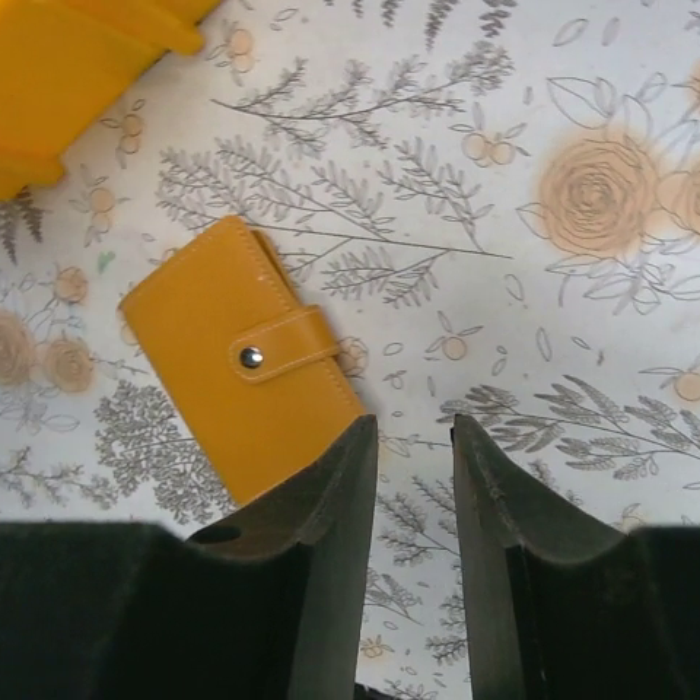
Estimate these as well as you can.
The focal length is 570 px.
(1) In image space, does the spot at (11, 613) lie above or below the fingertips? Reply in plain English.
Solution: The spot at (11, 613) appears below the fingertips in the image.
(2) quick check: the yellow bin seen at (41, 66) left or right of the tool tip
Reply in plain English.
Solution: Pretty sure it's left.
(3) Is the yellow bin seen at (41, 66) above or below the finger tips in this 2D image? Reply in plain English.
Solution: The yellow bin seen at (41, 66) appears above the finger tips in the 2D image.
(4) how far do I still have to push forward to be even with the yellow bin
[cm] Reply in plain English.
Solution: I'd say 12.3 cm.
